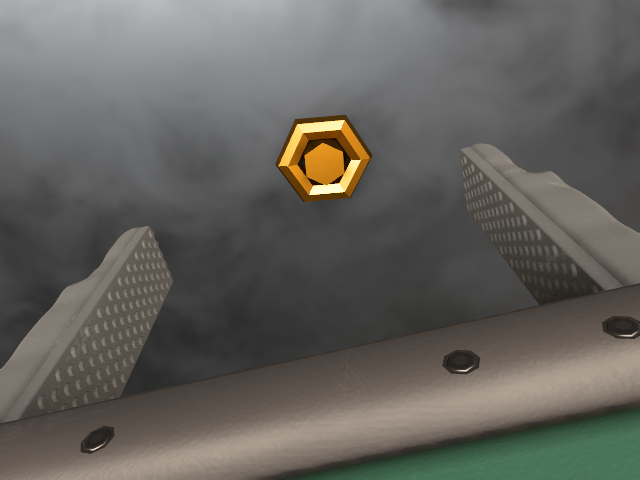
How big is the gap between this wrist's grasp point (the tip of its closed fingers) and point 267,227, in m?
0.163

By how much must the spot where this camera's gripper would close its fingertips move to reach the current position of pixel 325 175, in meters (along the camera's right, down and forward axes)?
(0.007, -0.031, 0.124)

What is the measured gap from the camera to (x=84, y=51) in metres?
0.299

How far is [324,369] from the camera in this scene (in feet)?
0.239

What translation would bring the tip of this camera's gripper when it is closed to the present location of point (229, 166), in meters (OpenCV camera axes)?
(-0.053, -0.039, 0.143)

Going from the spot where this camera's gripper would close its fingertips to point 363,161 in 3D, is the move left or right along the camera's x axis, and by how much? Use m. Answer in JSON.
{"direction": "right", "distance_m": 0.030}

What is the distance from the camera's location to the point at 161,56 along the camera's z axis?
0.301 meters

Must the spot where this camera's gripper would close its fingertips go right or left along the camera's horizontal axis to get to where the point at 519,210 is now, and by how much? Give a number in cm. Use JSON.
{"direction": "right", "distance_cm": 5.3}

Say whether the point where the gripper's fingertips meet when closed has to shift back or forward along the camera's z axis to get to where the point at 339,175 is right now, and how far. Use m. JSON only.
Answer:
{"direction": "forward", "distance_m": 0.125}

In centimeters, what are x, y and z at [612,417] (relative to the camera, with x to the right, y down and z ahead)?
(3.1, 1.9, 5.4)

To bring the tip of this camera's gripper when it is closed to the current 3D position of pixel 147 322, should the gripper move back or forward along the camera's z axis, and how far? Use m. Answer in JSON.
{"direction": "back", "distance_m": 0.022}

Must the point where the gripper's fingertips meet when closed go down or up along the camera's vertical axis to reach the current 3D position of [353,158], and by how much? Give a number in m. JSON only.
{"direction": "up", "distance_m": 0.041}

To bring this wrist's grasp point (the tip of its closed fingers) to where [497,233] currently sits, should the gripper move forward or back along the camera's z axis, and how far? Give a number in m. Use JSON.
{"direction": "back", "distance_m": 0.035}

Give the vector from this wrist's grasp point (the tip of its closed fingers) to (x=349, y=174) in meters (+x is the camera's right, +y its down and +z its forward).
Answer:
(0.022, -0.032, 0.129)

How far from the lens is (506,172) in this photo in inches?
5.75

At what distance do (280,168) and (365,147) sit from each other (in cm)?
5.3

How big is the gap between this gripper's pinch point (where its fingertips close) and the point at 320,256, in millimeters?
171

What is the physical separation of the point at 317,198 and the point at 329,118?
49 millimetres

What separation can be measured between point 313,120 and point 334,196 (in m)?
0.048

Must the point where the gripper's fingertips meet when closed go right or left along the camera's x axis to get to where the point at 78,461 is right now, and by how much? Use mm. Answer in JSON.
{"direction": "left", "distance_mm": 28}
